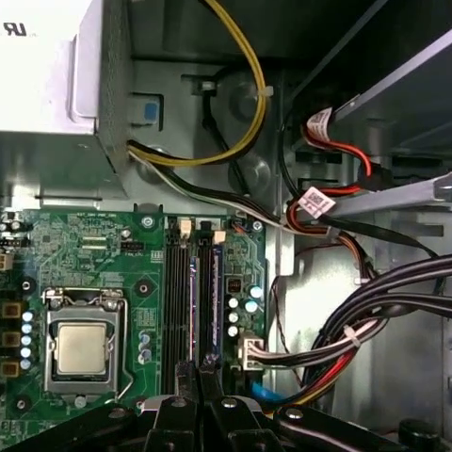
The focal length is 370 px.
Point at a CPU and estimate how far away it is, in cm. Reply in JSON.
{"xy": [83, 347], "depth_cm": 23.3}
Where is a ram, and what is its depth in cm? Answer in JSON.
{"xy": [194, 301], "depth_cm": 23.8}
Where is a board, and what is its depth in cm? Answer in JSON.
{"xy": [91, 249], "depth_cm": 24.2}
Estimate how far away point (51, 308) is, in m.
0.236
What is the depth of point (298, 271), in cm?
26.6
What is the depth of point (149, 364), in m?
0.241
